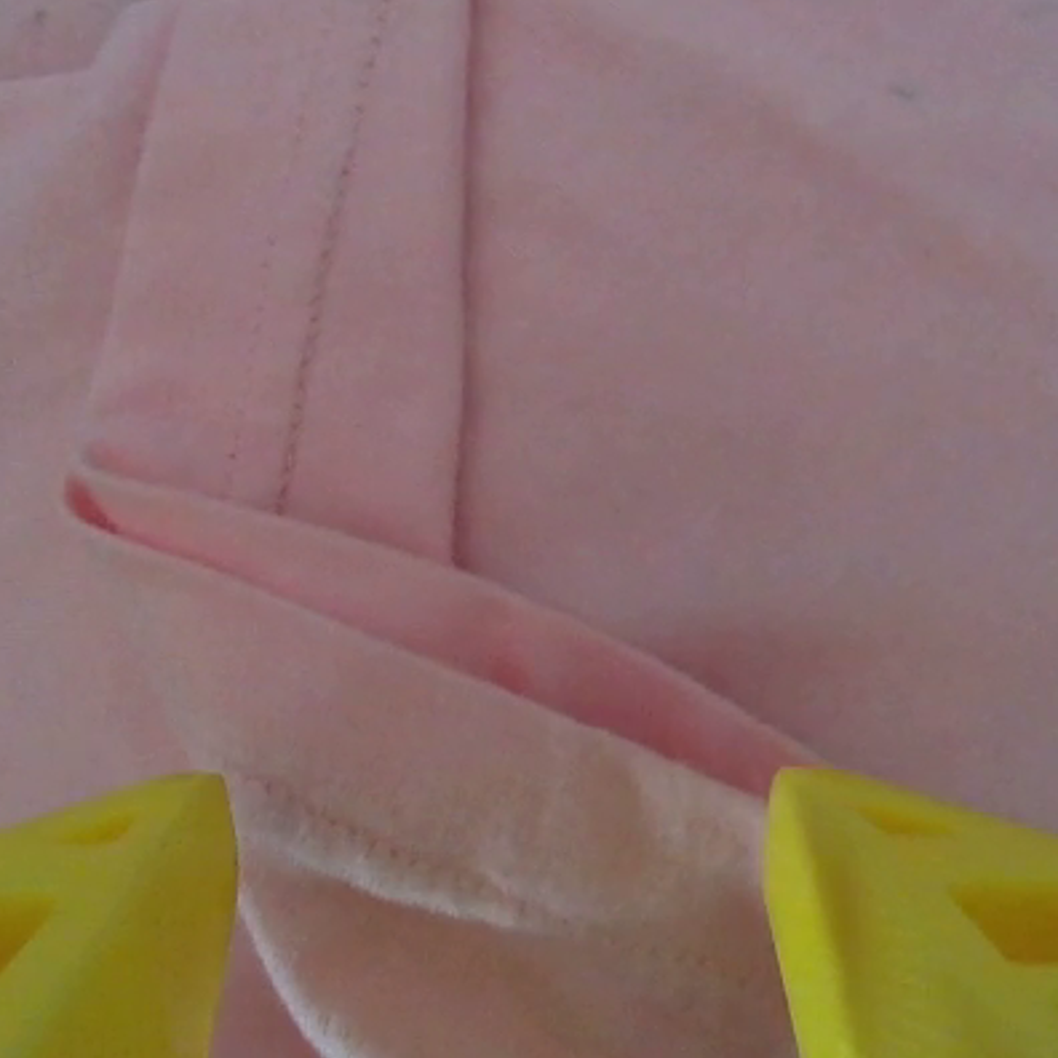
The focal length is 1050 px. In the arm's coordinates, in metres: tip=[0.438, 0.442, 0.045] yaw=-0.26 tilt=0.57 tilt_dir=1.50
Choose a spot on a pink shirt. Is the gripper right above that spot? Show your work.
Pink shirt: at (466, 816)
Going straight down, the gripper lands at: (505, 804)
Offset right in the picture ≈ -0.004 m
Offset up in the picture ≈ -0.001 m
Picture right, in the arm's axes = (cos(yaw), sin(yaw)) = (cos(-0.26), sin(-0.26)) = (0.966, -0.257)
Picture up, in the arm's axes = (-sin(yaw), cos(yaw)) = (0.257, 0.966)
Move = offset right × picture right + offset up × picture up = -0.004 × (0.966, -0.257) + (-0.001) × (0.257, 0.966) = (-0.004, 0.000) m
Goal = tip + move = (0.438, 0.442) + (-0.004, 0.000) = (0.434, 0.442) m
Distance to move = √((-0.004)² + 0.000²) = 0.004 m
Lined up (within 0.02 m)? 0.004 < 0.02, so yes
